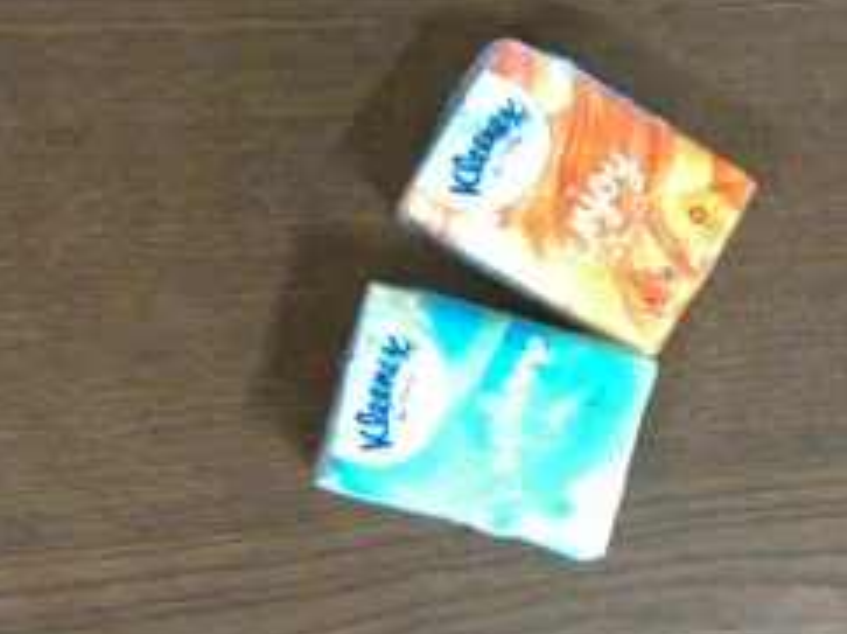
teleop here, will the orange tissue pack at (586, 201) fit between the pads at 12 centimeters open? -> Yep
Any idea how wide the teal pack at (491, 404) is? -> Approximately 5.0 centimeters
What is the length of the teal pack at (491, 404) at its widest or tallest, whichever is longer? -> Approximately 7.2 centimeters
